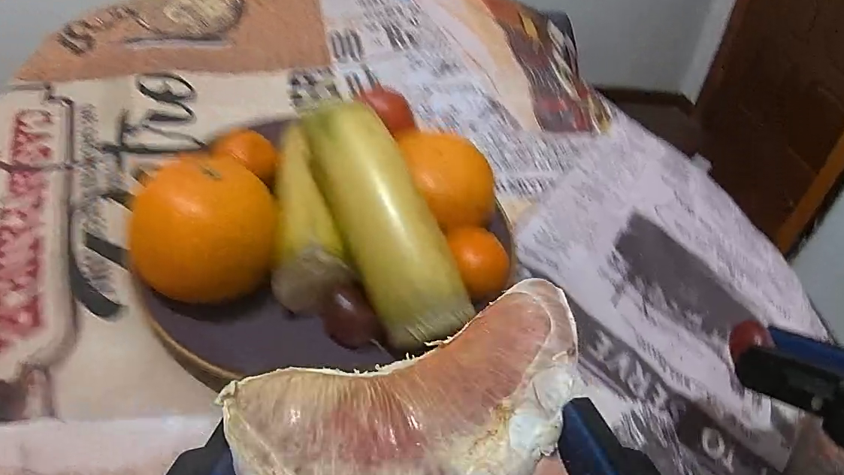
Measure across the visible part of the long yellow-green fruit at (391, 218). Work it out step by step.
Real size ≈ 3.5 cm
Edge pixels: (345, 239), (425, 203)
Apparent size = √((425 - 345)² + (239 - 203)²) = 88 px
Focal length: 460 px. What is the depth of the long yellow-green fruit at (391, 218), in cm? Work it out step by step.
Distance = focal length × real size / apparent size = 460 × 3.5 / 88 = 18.3 cm
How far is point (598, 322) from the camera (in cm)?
22.7
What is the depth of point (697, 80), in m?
1.73
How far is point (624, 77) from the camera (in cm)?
169.4
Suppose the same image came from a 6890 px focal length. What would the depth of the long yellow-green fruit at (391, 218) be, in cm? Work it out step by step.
Distance = focal length × real size / apparent size = 6890 × 3.5 / 88 = 274.0 cm
